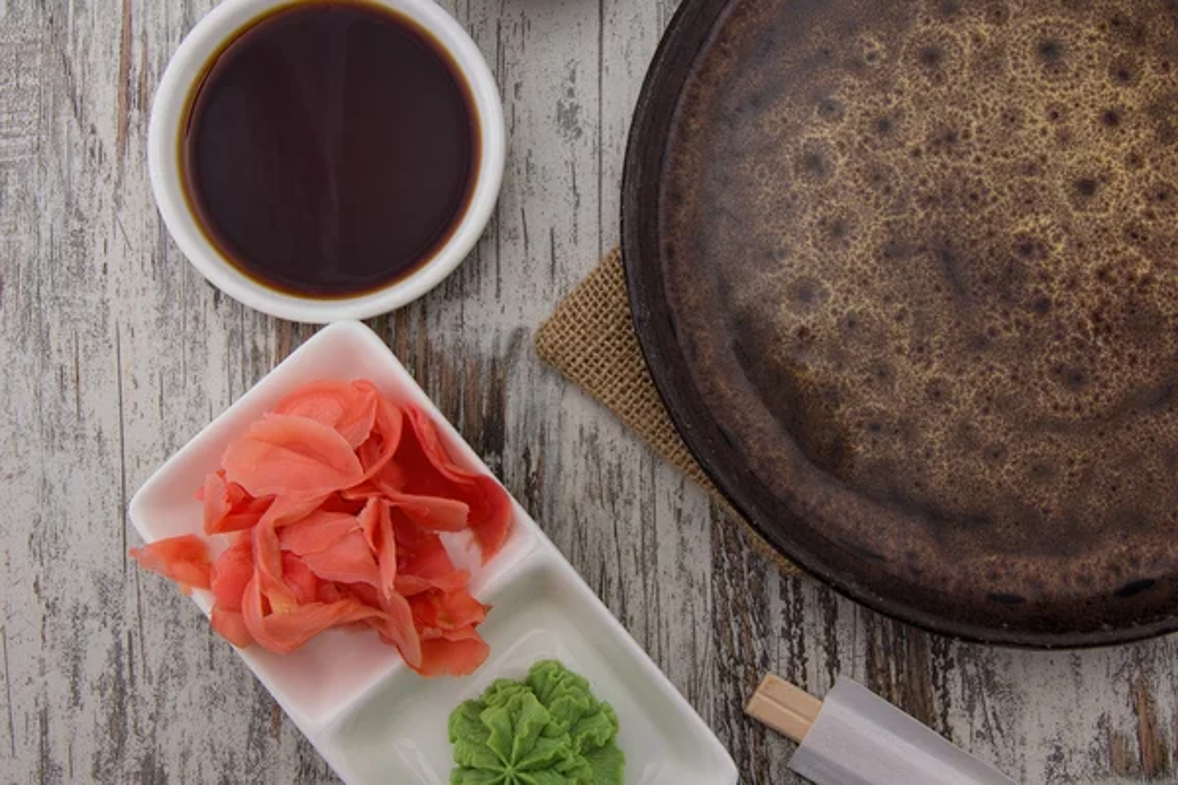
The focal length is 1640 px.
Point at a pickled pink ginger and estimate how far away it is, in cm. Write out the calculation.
Position in the image: (340, 530)
Opposite edges: (132, 550), (497, 550)
Size in the image = 497 - 132 = 365 px
Real size ≈ 8.4 cm
Depth = focal length · real size / size in the image = 1640 · 8.4 / 365 = 37.7 cm
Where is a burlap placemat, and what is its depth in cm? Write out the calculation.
Position in the image: (623, 375)
Opposite edges: (568, 297), (784, 572)
Size in the image = √((784 - 568)² + (572 - 297)²) = 350 px
Real size ≈ 8.7 cm
Depth = focal length · real size / size in the image = 1640 · 8.7 / 350 = 40.8 cm
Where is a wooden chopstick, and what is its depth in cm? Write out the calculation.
Position in the image: (784, 707)
Opposite edges: (752, 693), (813, 721)
Size in the image = √((813 - 752)² + (721 - 693)²) = 67 px
Real size ≈ 1.7 cm
Depth = focal length · real size / size in the image = 1640 · 1.7 / 67 = 41.6 cm
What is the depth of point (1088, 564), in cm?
35.7
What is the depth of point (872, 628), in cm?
41.7
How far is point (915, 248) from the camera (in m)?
0.355
